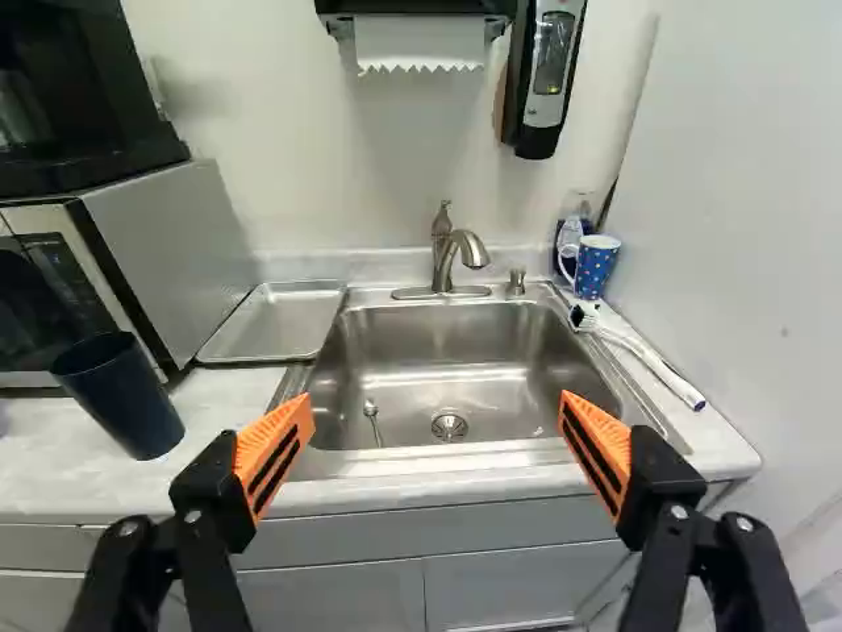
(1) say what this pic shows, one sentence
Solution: Two orange-tipped gripper fingers face an empty stainless steel sink set in a pale counter, with a few kitchen items around it.
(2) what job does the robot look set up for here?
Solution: Possibly washing up or tidying at a sink
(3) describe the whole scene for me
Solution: It's a small kitchen counter with a metal sink and faucet in the middle, and a paper towel dispenser and another dispenser on the wall above. A metal tray, a dark cup and appliances are on the left, while a polka-dot mug and a white-handled brush are on the right. Orange and black gripper fingers reach in from the bottom.
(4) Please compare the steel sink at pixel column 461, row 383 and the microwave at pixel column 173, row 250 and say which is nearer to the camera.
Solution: The microwave, by the look of it.
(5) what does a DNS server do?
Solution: Translates domain names to IP addresses
